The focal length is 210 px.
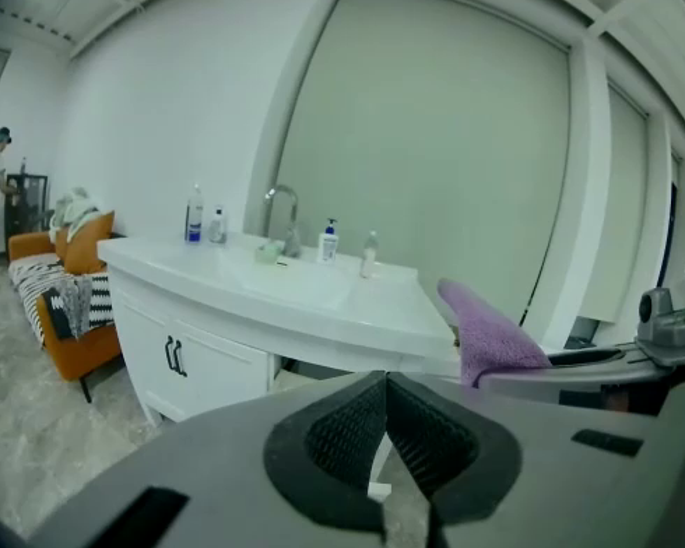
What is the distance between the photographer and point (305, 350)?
1.418 ft

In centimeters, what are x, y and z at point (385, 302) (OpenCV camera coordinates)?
(10.6, 7.3, 51.9)

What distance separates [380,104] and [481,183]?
624 mm

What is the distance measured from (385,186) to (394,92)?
1.580 ft

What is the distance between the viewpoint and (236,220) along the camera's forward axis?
879 millimetres

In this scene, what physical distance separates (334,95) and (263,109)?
352 millimetres

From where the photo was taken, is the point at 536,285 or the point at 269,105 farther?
the point at 536,285

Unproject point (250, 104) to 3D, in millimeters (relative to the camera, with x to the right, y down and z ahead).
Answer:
(-431, -729, 762)

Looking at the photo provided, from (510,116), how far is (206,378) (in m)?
1.65

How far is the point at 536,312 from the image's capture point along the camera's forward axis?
862mm

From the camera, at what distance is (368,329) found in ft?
1.18

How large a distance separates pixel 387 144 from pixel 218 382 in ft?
3.59

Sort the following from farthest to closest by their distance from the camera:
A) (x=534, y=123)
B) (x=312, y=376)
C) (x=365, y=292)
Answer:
1. (x=534, y=123)
2. (x=365, y=292)
3. (x=312, y=376)

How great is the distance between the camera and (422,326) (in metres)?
0.38

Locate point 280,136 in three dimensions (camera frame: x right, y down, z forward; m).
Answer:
(-0.320, -0.654, 0.913)

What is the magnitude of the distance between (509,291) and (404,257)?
2.057 feet

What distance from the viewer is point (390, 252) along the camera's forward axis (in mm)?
979

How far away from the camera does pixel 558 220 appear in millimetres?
764

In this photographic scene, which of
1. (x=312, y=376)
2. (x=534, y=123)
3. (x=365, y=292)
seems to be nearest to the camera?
(x=312, y=376)

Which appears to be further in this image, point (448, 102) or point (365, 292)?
point (448, 102)

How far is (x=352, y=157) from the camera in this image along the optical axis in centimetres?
90.8

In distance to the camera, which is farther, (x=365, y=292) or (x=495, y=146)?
(x=495, y=146)

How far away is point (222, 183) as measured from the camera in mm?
856
